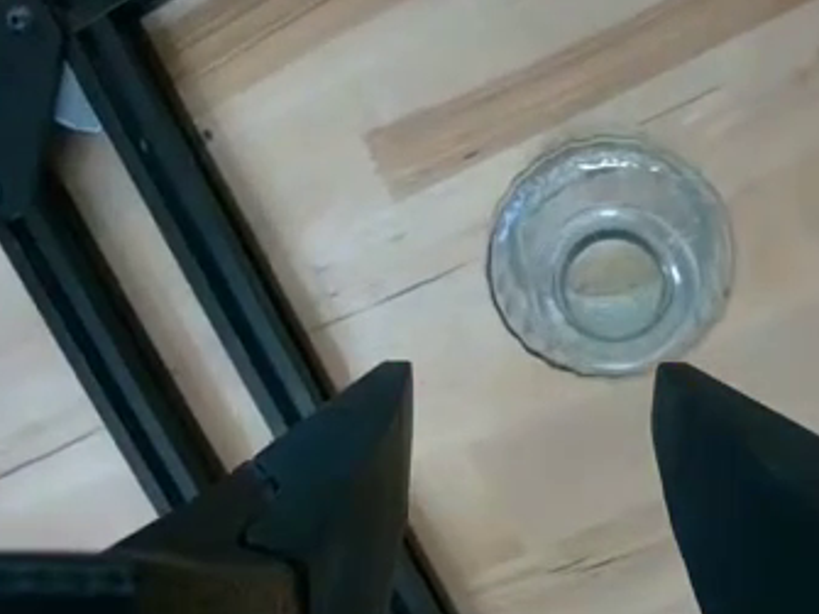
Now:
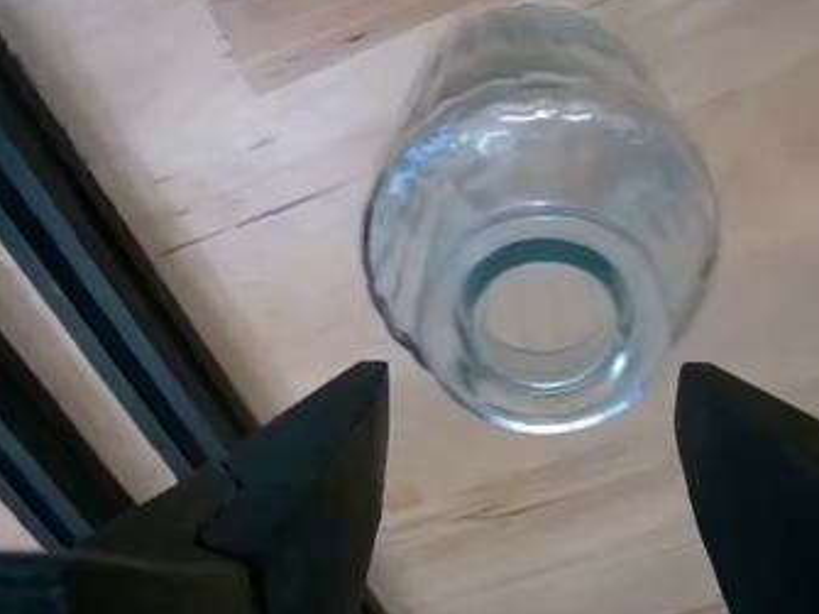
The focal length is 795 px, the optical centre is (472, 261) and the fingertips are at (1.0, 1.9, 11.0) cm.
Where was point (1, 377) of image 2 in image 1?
[185, 434]
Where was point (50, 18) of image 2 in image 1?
[253, 152]
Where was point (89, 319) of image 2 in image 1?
[263, 375]
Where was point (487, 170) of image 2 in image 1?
[569, 190]
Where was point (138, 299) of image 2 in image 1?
[302, 363]
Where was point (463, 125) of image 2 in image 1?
[552, 174]
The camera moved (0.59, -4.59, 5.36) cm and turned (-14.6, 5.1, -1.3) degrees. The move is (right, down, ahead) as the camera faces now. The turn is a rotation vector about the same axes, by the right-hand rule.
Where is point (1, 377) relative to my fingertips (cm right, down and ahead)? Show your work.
In image 1: (185, 434)
Lens distortion: small
With the camera's turn undone = (185, 434) rotated by (14.6, -5.1, 1.3) degrees = (107, 224)
Disparity in y = 224 − 377 = -153 px
Pixels from centre = 224 − 261 = -37 px
Depth = (focal length × move down − pixels from centre × move ahead) / disparity = (795 × (-4.59) − (-37) × 5.36) / (-153) = (-3649.05 − (-198.32)) / (-153) = -3450.73 / (-153) = 22.6 cm
Right of the camera ≈ -13.6 cm
Down from the camera ≈ 3.3 cm
From the fingertips = (right, down, depth) − fingertips = (-13.6, 3.3, 22.6) − (1.0, 1.9, 11.0) = (-14.6, 1.4, 11.6) cm
Would closing now pinch that exact spot? no
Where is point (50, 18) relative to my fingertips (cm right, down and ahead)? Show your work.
In image 1: (253, 152)
Lens distortion: small
With the camera's turn undone = (253, 152) rotated by (14.6, -5.1, 1.3) degrees = (160, -80)
Disparity in x = 160 − 50 = 110 px
Pixels from centre = 160 − 472 = -312 px
Depth = (focal length × move right − pixels from centre × move ahead) / disparity = (795 × 0.59 − (-312) × 5.36) / 110 = (469.05 − (-1672.32)) / 110 = 2141.37 / 110 = 19.5 cm
Right of the camera ≈ -10.5 cm
Down from the camera ≈ -6.0 cm
From the fingertips = (right, down, depth) − fingertips = (-10.5, -6.0, 19.5) − (1.0, 1.9, 11.0) = (-11.5, -7.9, 8.5) cm
Would closing now pinch that exact spot? no
